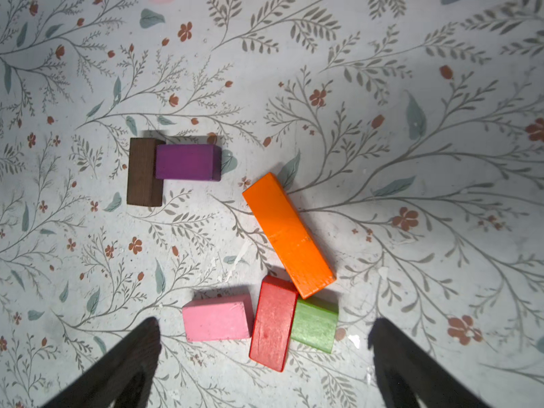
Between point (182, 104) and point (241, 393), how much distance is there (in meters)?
0.250

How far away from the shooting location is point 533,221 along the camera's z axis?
0.145 m

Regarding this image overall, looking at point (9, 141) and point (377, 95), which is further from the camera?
point (9, 141)

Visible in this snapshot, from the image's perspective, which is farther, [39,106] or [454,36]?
[39,106]

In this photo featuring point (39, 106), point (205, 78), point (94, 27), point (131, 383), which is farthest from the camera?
point (39, 106)

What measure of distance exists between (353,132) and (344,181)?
0.035 metres

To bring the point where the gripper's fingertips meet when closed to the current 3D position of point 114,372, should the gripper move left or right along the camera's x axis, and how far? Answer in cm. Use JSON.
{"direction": "left", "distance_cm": 4.6}

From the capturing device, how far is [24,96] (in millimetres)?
280

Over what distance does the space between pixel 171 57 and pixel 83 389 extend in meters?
0.243

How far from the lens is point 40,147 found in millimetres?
272

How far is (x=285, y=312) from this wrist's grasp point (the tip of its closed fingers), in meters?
0.084

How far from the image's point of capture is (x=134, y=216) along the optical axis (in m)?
0.232

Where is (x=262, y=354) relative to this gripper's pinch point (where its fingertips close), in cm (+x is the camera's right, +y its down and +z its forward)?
(-0.7, 6.1, 8.5)

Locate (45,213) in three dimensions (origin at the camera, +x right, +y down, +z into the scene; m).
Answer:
(-0.271, 0.010, 0.270)

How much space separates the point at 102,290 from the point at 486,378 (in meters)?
0.336

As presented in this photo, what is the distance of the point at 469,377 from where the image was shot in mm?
155

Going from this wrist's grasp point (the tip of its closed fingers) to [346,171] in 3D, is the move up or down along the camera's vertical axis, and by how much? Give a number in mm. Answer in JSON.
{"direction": "up", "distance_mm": 72}

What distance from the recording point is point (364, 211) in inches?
6.78

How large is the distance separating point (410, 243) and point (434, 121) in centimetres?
8.1

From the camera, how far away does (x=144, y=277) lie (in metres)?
0.229

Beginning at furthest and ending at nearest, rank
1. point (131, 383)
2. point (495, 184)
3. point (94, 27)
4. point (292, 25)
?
point (94, 27), point (292, 25), point (495, 184), point (131, 383)

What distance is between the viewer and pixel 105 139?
243mm

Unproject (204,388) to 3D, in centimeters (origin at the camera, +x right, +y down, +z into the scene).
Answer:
(-6.2, 15.8, 21.2)

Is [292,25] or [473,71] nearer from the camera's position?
[473,71]

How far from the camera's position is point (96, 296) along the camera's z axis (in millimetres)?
248

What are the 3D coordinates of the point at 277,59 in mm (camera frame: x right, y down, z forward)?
(5, -113, 190)

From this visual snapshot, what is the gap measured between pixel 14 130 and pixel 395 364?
17.65 inches
